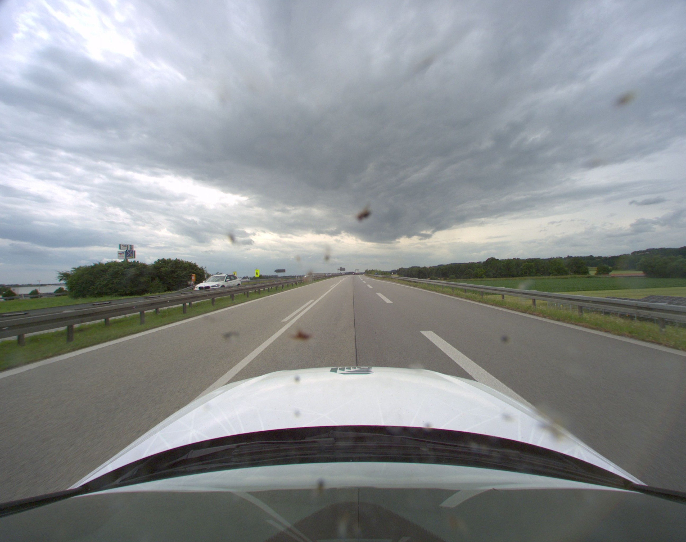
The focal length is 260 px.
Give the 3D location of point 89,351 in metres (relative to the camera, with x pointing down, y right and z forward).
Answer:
(1.62, -5.20, 5.16)

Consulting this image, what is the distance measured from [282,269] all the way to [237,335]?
72668 millimetres

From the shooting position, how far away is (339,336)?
240 inches

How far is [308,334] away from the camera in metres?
6.42

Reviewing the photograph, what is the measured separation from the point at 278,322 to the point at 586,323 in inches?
336

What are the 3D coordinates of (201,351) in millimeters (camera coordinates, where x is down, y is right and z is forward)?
(1544, -2777, 4877)

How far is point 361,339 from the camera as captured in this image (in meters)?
5.67

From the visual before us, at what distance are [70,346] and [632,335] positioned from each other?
12.2 m

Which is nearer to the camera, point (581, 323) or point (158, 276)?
point (581, 323)

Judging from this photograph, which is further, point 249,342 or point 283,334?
point 283,334

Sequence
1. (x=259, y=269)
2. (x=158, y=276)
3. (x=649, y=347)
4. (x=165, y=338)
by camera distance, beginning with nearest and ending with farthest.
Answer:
(x=649, y=347) < (x=165, y=338) < (x=158, y=276) < (x=259, y=269)

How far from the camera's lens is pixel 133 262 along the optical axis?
38929 millimetres

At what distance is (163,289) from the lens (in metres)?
41.2

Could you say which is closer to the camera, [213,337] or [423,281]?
[213,337]

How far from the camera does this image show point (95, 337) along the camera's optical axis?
6.27 meters

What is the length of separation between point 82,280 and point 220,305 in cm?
3988

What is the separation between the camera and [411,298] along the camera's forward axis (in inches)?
563

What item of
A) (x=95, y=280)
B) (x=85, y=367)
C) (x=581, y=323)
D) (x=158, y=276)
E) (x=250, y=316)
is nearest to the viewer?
(x=85, y=367)

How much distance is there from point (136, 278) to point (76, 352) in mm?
42874

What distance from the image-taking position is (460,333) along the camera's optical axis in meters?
6.18

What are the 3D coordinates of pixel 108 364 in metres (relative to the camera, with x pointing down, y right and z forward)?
(1.59, -4.06, 4.34)

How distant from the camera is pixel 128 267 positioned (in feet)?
125

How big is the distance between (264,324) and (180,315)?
3.51 metres
